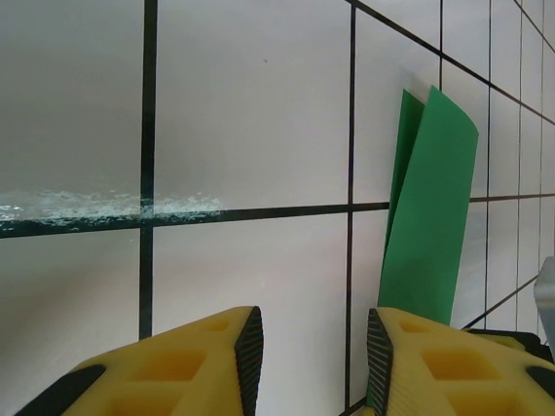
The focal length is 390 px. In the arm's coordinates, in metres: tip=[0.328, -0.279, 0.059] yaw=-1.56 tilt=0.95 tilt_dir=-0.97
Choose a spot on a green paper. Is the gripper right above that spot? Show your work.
Green paper: pixel (429, 204)
Spot straight below the gripper: (200, 290)
Error right in the picture ≈ 0.164 m
Error up in the picture ≈ 0.023 m
Picture right, in the arm's axes = (cos(yaw), sin(yaw)) = (cos(-1.56), sin(-1.56)) = (0.011, -1.000)
Picture up, in the arm's axes = (-sin(yaw), cos(yaw)) = (1.000, 0.011)
Move = error right · picture right + error up · picture up = 0.164 · (0.011, -1.000) + 0.023 · (1.000, 0.011) = (0.025, -0.164) m
Goal = tip + move = (0.328, -0.279) + (0.025, -0.164) = (0.353, -0.443) m
Length of the move = √(0.025² + (-0.164)²) = 0.166 m
Lined up (within 0.02 m)? 0.166 ≥ 0.02, so no
